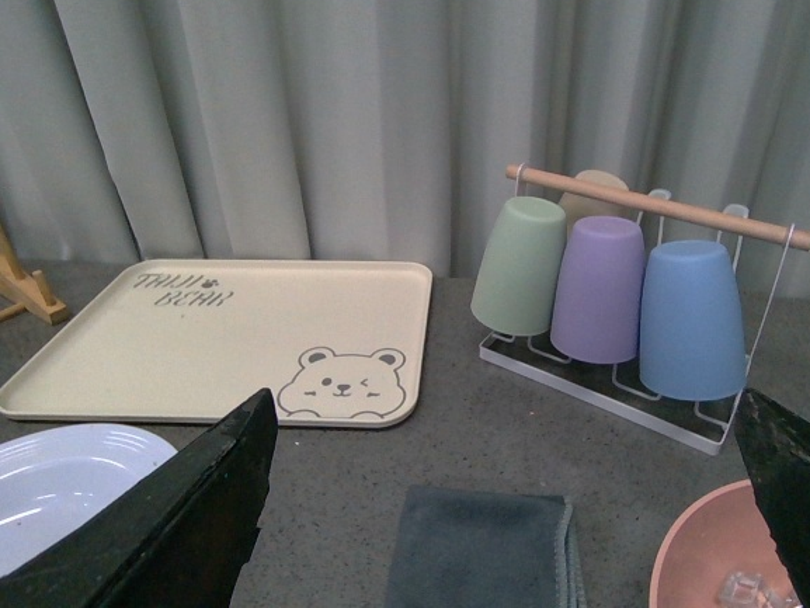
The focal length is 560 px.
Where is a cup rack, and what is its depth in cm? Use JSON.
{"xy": [612, 389], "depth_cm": 49.2}
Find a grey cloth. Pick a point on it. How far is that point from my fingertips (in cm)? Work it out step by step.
Where the fingertips would meet: at (493, 403), depth ≈ 10.0 cm
Grey cloth: at (472, 551), depth ≈ 36.3 cm
Forward = object depth - fingertip depth = 36.3 - 10.0 = 26.3 cm
Right of the fingertips ≈ 0.7 cm
Down from the fingertips ≈ 15.6 cm
Distance = sqrt(forward^2 + right^2 + down^2) = sqrt(26.3^2 + 0.7^2 + 15.6^2) = 30.6 cm
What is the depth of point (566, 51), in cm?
59.8
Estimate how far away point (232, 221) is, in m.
0.676
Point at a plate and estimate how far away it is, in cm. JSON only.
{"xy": [61, 473], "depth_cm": 42.0}
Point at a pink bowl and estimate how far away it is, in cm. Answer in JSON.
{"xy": [681, 579], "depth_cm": 28.6}
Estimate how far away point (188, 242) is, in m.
0.711
